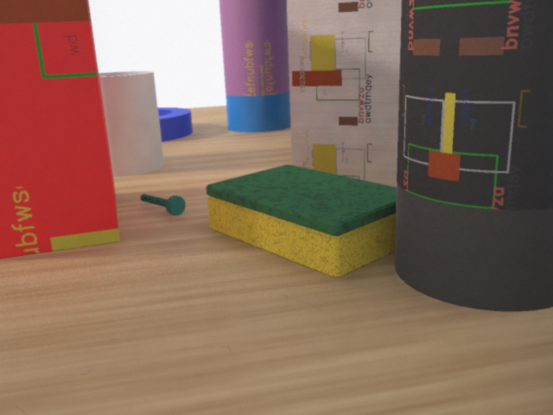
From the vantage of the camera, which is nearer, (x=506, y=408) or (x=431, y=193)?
(x=506, y=408)

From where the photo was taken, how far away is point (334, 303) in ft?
0.70

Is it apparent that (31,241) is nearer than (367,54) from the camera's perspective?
Yes

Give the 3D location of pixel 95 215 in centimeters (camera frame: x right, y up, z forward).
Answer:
(-9.4, -0.4, 28.0)

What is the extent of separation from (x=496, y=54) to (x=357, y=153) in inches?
7.33

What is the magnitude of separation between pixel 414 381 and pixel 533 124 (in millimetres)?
93

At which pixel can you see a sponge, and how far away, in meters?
[307,217], 0.236 meters

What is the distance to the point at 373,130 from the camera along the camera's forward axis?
35.2cm

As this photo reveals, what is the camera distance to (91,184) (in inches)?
10.82

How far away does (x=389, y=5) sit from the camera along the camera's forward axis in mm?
326

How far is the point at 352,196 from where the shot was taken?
260mm

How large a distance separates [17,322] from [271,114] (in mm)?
422

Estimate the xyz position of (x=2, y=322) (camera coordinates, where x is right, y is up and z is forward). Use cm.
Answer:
(-10.7, -4.5, 21.0)

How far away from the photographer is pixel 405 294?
8.58 inches

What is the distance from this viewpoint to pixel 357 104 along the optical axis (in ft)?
1.15

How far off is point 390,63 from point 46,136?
0.673 feet

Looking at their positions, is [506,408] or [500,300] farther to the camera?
[500,300]

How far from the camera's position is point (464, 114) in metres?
0.19
